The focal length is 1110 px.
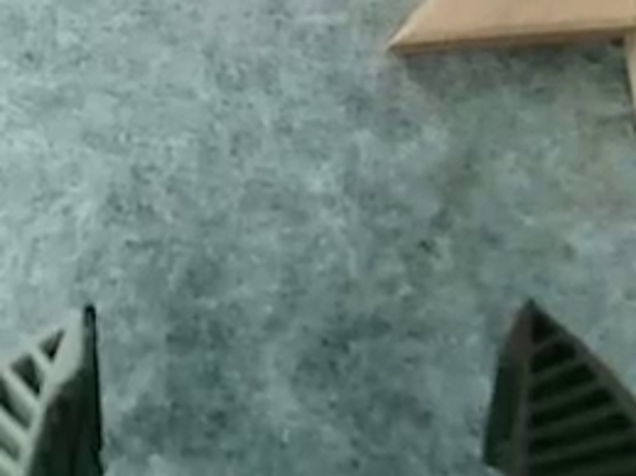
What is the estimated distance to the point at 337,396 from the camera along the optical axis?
13.7cm

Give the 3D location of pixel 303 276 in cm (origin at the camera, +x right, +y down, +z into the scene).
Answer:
(-0.2, 0.5, 13.9)

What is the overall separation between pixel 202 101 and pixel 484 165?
0.121 ft

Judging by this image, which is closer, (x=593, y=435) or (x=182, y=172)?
(x=593, y=435)

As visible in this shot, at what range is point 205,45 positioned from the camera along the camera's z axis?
145mm

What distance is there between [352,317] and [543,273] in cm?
2.5

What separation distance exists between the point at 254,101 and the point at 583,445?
0.061 metres

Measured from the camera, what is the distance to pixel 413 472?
0.137 m

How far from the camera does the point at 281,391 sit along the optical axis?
136mm

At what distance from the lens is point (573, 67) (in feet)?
0.489

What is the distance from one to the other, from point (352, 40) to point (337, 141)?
0.57 inches

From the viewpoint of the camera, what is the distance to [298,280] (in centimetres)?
13.9

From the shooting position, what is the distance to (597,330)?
14.3 cm

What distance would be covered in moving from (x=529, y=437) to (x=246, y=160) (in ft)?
0.172

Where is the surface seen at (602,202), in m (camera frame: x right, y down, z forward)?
(0.036, -0.005, 0.146)

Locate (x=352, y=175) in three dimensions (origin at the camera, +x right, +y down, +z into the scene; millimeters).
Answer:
(4, -8, 143)

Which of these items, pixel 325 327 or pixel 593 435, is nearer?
pixel 593 435

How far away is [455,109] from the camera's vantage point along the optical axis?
0.480ft

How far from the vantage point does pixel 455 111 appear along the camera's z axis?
14.6 centimetres

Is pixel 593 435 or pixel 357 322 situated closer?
pixel 593 435

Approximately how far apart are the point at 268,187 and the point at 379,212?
0.014 m
